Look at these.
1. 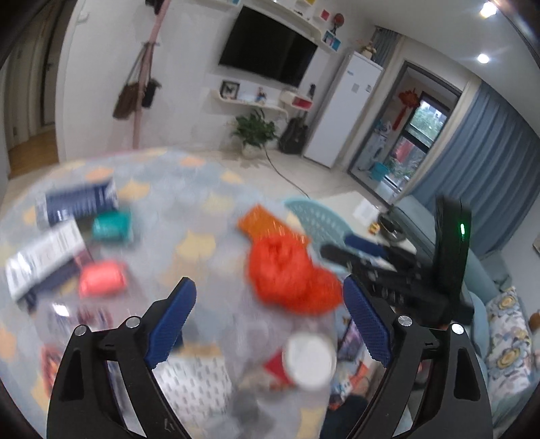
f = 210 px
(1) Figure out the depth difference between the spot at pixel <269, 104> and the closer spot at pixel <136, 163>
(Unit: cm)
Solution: Around 169.4 cm.
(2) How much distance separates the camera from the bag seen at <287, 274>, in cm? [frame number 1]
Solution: Around 23.0 cm.
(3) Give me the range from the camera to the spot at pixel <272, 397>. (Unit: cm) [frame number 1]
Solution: Around 15.6 cm.
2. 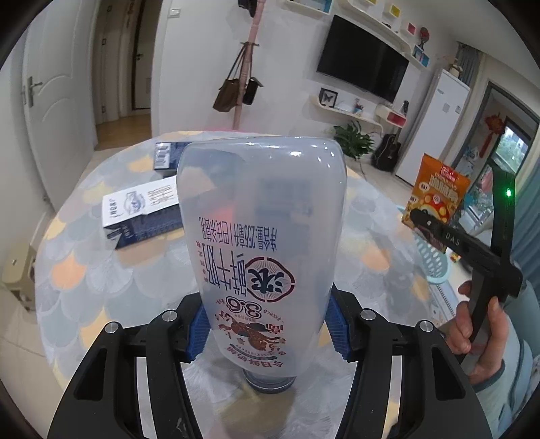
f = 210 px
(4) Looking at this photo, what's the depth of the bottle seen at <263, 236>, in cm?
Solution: Around 6.8 cm.
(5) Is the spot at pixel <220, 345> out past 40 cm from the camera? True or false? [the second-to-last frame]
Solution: False.
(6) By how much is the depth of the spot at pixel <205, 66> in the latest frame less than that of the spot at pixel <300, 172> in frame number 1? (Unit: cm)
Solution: 117.4 cm.
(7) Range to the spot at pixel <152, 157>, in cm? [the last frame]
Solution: Around 30.4 cm.
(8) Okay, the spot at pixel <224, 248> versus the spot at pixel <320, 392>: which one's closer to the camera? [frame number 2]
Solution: The spot at pixel <224, 248>.
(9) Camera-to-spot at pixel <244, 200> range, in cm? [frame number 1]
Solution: Around 35.6 cm.
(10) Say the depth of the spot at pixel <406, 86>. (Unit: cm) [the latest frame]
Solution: Around 164.7 cm.
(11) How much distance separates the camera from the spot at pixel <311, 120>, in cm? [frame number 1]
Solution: Around 259.2 cm.
